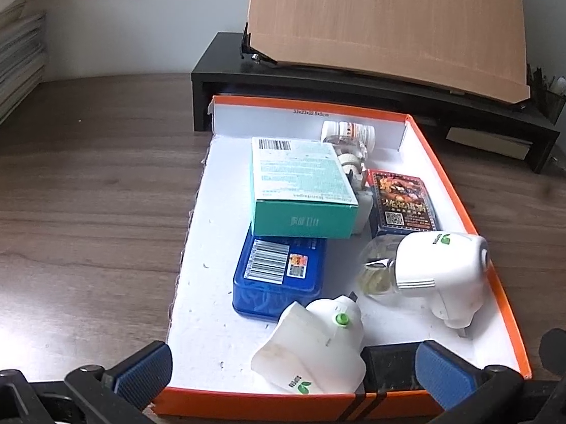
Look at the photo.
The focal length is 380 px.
If they were exactly equal in size, which would fill more of the frame: the white cap near (348,132) or the black plug adapter? The black plug adapter.
Would the white cap near (348,132) have a smaller row number than the black plug adapter in an image array where row 0 is the top? Yes.
